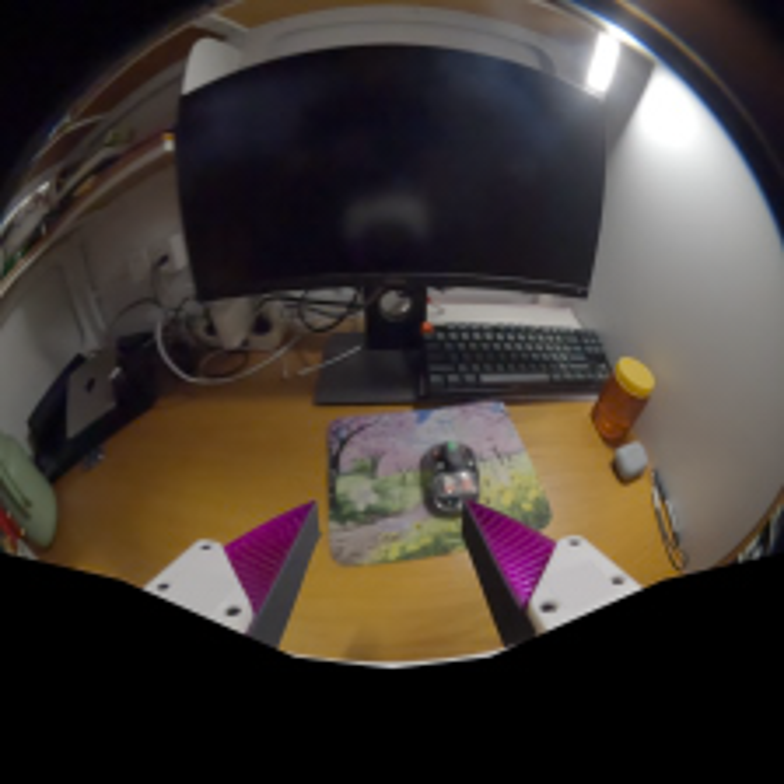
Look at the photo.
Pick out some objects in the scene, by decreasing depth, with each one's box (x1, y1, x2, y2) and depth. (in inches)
black keyboard: [424, 322, 609, 399]; 17.8 in
orange pill bottle: [592, 357, 654, 444]; 13.6 in
black computer mouse: [420, 441, 480, 514]; 13.4 in
floral mouse pad: [329, 402, 553, 564]; 13.2 in

